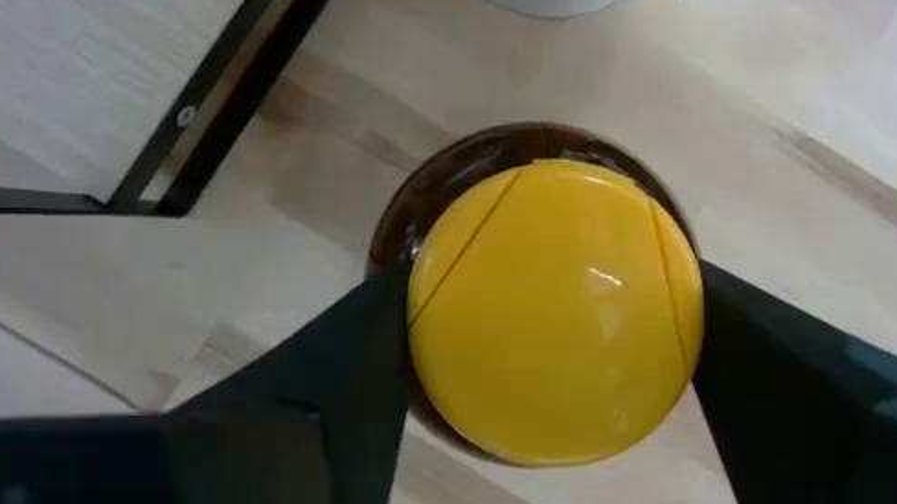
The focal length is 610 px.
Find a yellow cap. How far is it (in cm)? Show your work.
Position in the image: (557, 287)
Edge pixels: (555, 160), (555, 464)
Size in pixels = 464 - 160 = 304 px
Physical size: about 4.5 cm
Depth = focal length * physical size / size in pixels = 610 * 4.5 / 304 = 9.0 cm
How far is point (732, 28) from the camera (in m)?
0.234
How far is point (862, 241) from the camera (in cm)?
22.9
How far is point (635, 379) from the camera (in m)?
0.088
